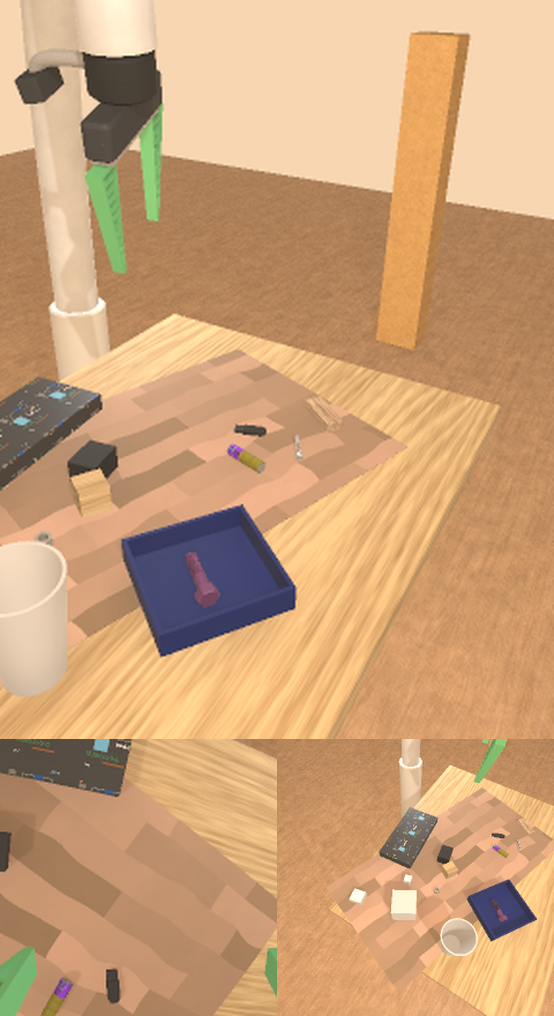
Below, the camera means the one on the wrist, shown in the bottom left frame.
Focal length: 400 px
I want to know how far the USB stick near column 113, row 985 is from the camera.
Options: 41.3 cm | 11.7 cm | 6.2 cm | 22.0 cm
41.3 cm
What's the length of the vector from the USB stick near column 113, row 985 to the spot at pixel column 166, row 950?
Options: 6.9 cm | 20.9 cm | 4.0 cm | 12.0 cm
6.9 cm
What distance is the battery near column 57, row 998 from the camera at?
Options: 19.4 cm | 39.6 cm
39.6 cm
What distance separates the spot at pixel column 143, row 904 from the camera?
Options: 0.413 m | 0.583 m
0.413 m
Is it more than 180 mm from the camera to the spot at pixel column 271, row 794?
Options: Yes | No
Yes
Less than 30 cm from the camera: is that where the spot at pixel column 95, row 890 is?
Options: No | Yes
No
